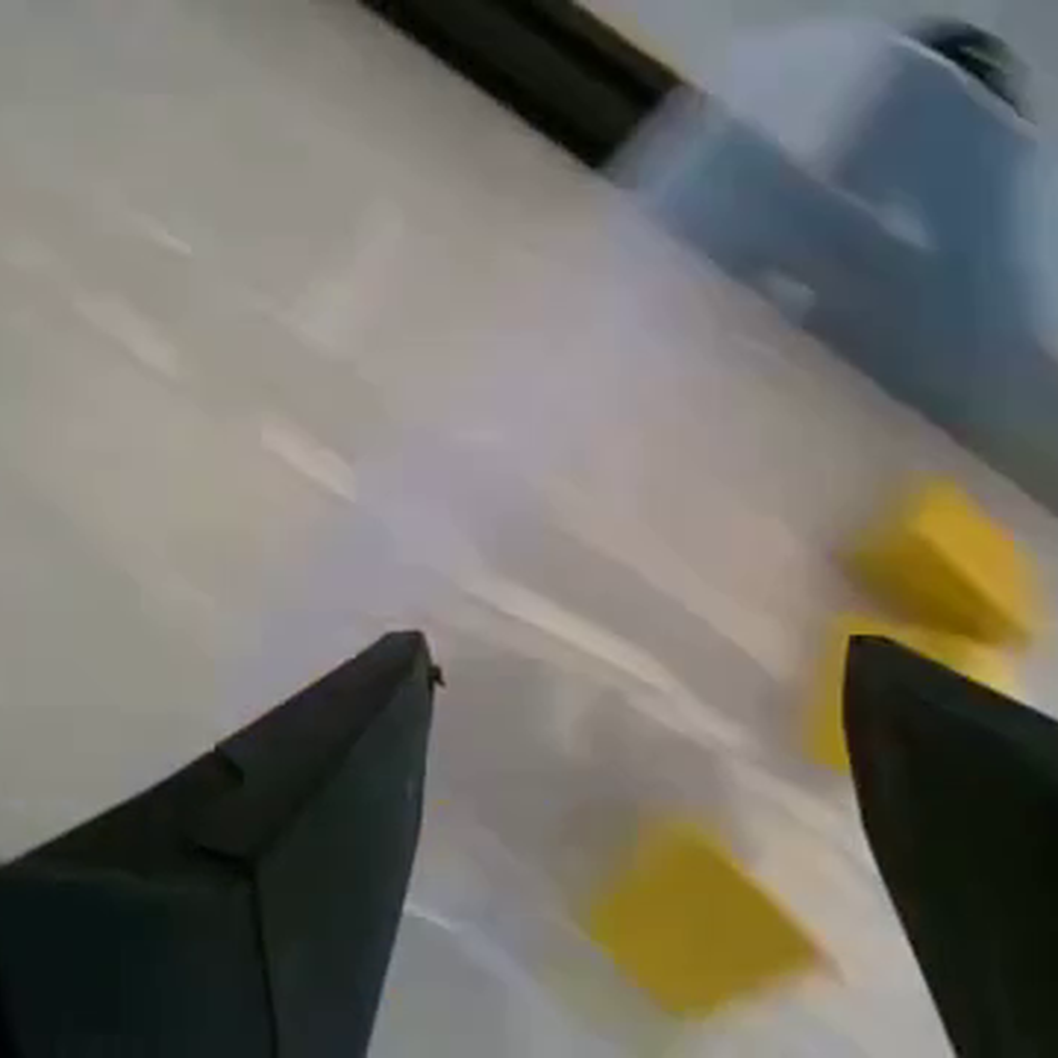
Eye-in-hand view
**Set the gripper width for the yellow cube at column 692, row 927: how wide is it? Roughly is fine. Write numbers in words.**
Three centimetres.

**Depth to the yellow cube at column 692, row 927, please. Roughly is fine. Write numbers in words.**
Eighteen centimetres.

